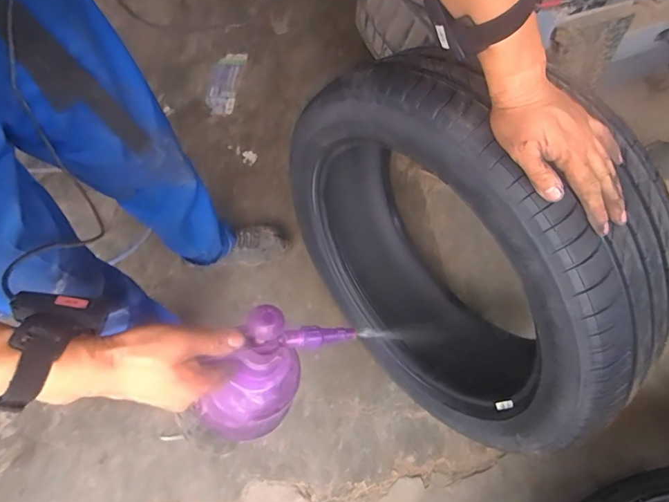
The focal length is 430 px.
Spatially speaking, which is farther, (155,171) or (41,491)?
(41,491)

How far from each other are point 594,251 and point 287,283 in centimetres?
78.1

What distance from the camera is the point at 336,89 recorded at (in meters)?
0.58

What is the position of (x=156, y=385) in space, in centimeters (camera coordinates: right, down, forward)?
(-15.0, 11.4, 37.8)

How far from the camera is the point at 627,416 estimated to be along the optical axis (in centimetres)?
85.3

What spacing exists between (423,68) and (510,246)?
0.779ft

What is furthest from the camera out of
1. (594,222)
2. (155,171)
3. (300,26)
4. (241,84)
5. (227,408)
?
(300,26)

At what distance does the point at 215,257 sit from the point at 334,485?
0.55m

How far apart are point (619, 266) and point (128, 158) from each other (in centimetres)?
70.1

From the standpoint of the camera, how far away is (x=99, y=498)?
889 millimetres

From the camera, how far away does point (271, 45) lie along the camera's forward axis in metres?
1.48

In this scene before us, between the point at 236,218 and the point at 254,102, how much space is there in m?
0.41

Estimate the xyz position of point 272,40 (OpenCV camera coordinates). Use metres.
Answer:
(-0.217, -0.746, 1.496)

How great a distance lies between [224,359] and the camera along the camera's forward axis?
0.42 meters

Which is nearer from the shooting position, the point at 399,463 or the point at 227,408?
the point at 227,408

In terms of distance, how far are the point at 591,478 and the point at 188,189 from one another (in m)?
0.92

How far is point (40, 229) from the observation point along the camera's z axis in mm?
525

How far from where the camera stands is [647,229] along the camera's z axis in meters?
0.45

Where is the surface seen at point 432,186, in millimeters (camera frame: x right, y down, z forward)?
(279, -183, 1182)

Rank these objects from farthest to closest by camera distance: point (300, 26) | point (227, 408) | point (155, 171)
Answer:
point (300, 26) → point (155, 171) → point (227, 408)

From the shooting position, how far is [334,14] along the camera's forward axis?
1.56 meters

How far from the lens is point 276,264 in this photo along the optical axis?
109.5cm
